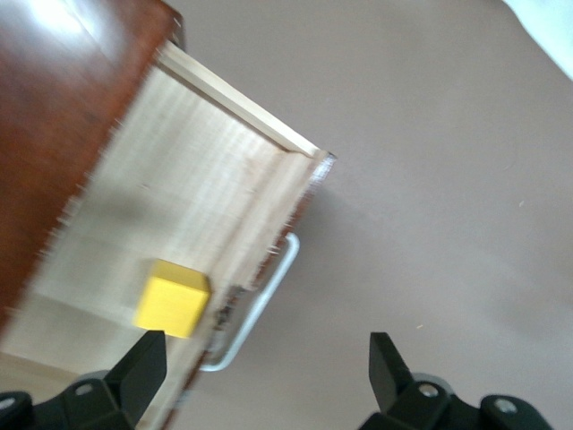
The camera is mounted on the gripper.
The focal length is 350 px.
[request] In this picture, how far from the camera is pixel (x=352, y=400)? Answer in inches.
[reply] Around 23.2 in.
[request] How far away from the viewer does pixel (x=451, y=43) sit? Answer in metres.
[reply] I'd estimate 0.510 m.
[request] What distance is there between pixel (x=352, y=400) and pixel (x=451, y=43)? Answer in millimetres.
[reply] Approximately 591 mm.
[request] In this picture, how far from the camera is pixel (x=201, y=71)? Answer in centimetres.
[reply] Close to 27.6 cm.
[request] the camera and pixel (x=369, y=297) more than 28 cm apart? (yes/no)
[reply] Yes
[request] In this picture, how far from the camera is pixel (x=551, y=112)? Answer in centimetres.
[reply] 58.4 cm from the camera.
